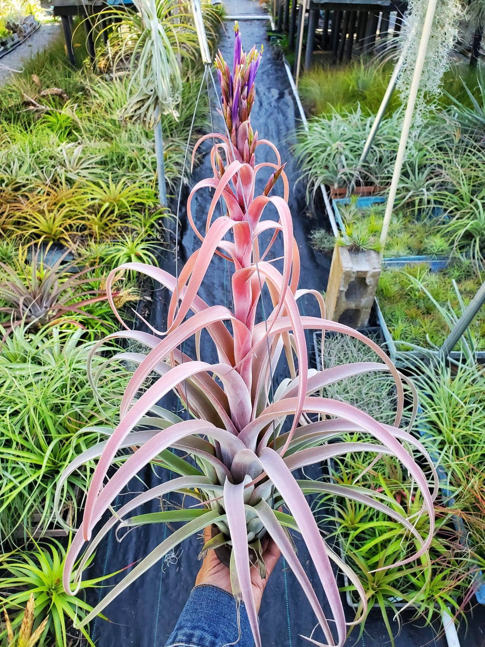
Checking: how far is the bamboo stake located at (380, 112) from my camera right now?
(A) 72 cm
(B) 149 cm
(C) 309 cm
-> C
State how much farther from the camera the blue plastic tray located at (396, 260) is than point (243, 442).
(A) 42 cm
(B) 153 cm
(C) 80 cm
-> B
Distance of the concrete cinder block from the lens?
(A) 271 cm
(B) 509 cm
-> A
